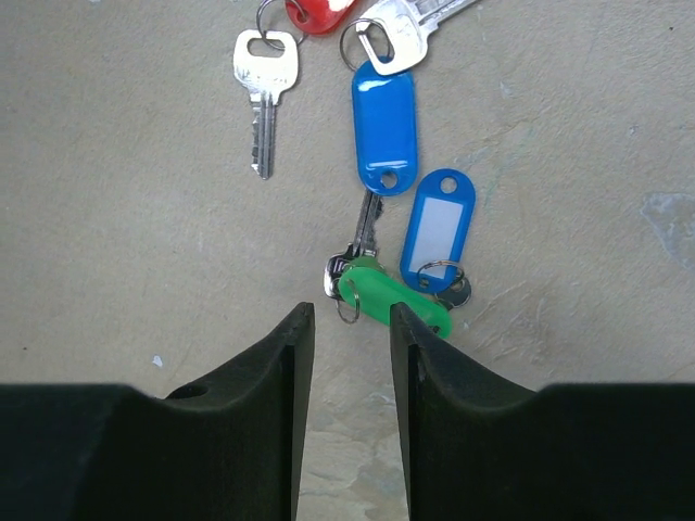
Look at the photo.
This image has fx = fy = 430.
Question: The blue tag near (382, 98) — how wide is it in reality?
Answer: Around 0.022 meters

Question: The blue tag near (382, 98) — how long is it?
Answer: Around 0.041 meters

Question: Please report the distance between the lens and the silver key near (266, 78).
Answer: Around 0.158 meters

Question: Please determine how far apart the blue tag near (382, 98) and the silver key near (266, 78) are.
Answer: Around 0.045 meters

